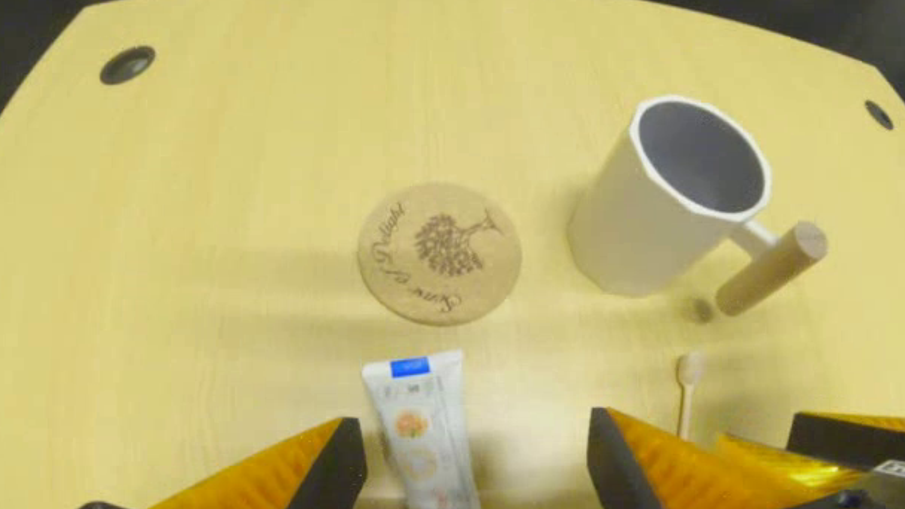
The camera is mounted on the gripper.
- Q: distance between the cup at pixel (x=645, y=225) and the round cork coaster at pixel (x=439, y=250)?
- 10.9 cm or so.
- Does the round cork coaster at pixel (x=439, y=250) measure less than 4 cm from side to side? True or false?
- False.
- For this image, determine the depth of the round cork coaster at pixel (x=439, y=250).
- Roughly 25.6 cm from the viewpoint.
